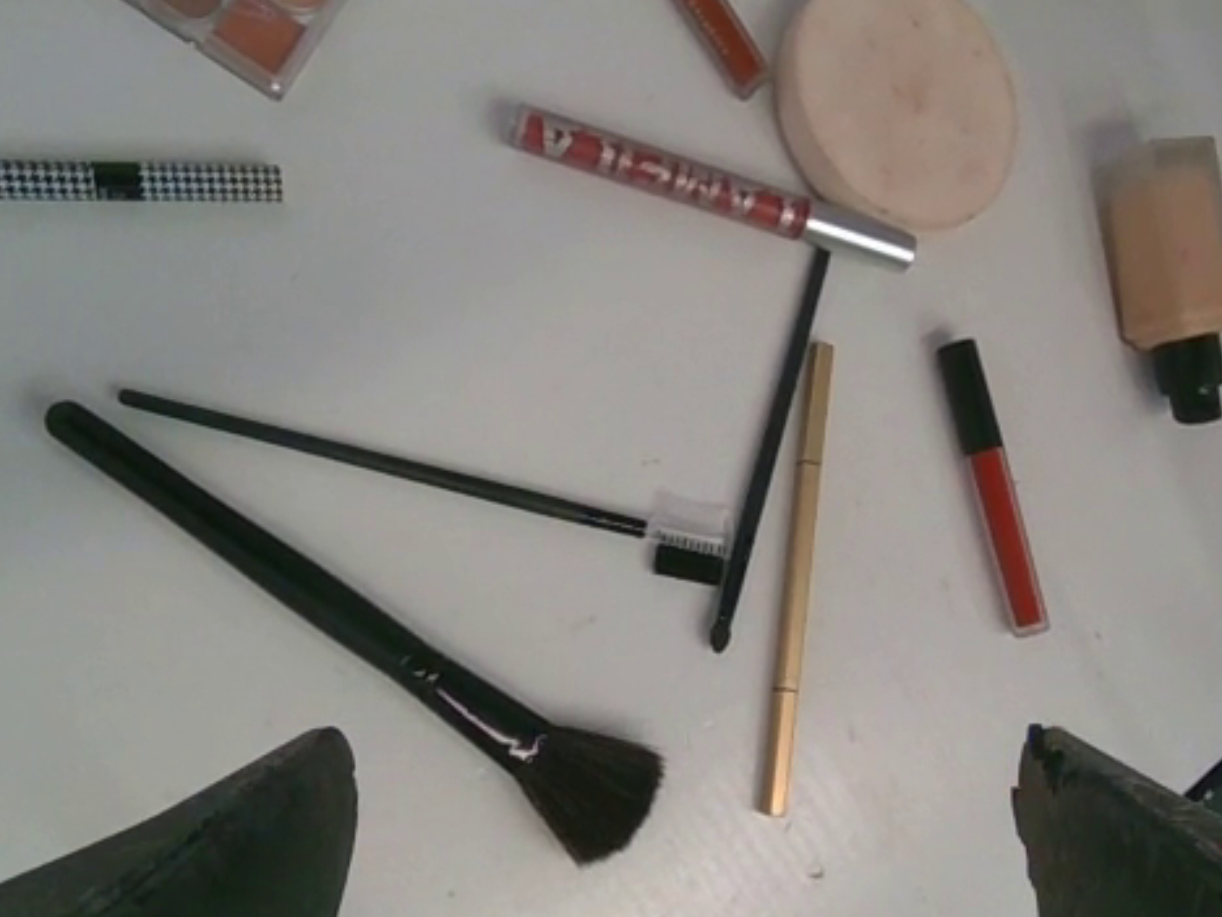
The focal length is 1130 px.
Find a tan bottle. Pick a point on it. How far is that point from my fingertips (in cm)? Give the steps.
Where the fingertips would meet: pixel (683, 752), depth ≈ 14.9 cm
Tan bottle: pixel (1171, 241), depth ≈ 39.2 cm
Ahead = object depth - fingertip depth = 39.2 - 14.9 = 24.3 cm
Right of the fingertips ≈ 16.9 cm
Down from the fingertips ≈ -15.0 cm
Total distance = sqrt(ahead^2 + right^2 + down^2) = sqrt(24.3^2 + 16.9^2 + (-15.0)^2) = 33.2 cm
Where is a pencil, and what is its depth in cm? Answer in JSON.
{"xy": [823, 351], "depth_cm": 36.4}
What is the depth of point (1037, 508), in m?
0.402
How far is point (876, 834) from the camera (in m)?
0.374
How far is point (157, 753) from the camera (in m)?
0.292
